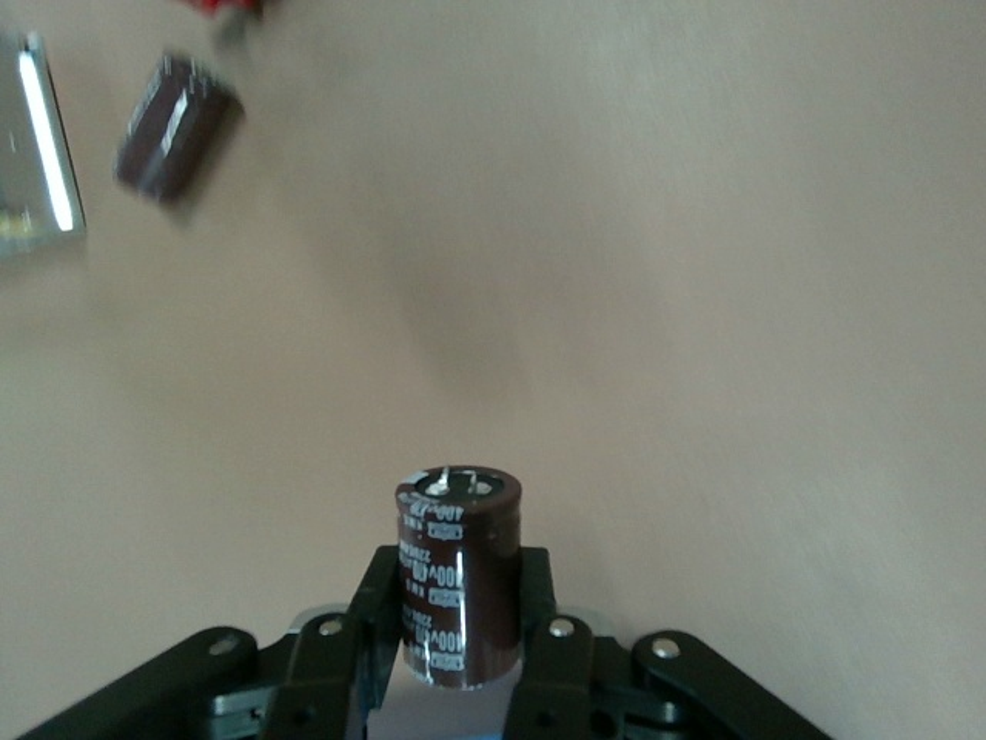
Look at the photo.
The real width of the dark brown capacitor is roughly 3 centimeters.
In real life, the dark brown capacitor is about 5 centimeters long.
